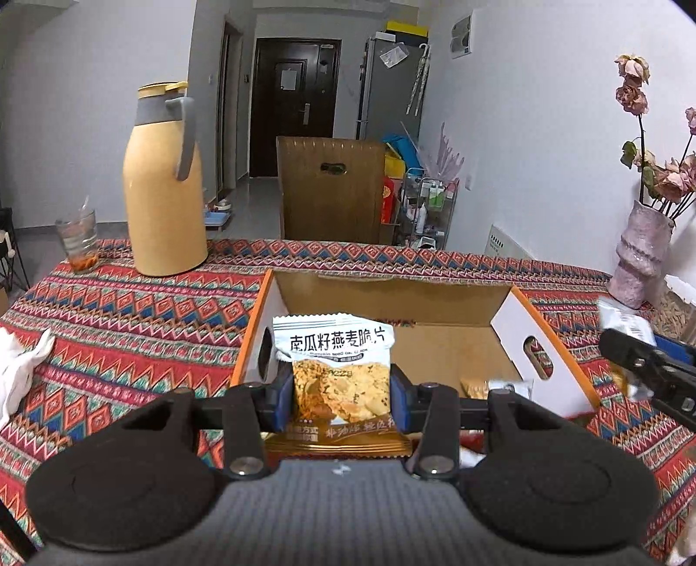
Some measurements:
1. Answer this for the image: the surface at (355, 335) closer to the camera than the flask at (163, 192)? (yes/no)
Yes
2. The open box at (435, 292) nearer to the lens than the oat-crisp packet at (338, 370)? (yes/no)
No
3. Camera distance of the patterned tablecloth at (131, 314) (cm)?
From the lens, the patterned tablecloth at (131, 314) is about 39 cm away.
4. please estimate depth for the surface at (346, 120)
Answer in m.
Measured from the camera, the surface at (346, 120) is 4.25 m away.
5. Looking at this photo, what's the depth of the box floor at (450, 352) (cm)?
The distance between the lens and the box floor at (450, 352) is 39 cm.
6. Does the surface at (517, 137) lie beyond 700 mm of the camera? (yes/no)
Yes
